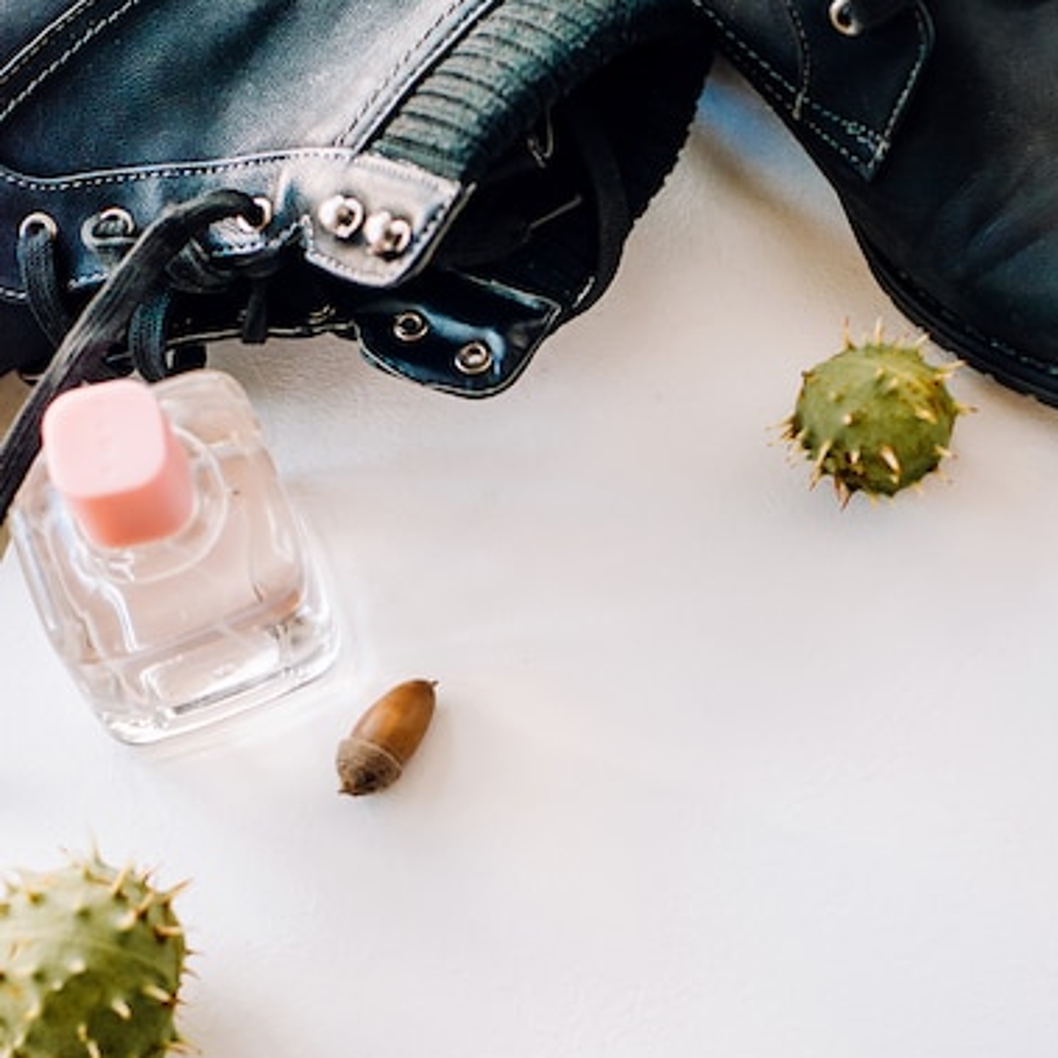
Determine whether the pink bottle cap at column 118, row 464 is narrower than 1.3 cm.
Nope
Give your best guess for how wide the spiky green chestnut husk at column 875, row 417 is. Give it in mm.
34 mm
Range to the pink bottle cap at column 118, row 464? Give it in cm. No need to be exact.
58 cm
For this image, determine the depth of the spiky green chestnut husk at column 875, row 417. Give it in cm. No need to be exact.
66 cm
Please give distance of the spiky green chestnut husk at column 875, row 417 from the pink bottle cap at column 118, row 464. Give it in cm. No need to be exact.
17 cm
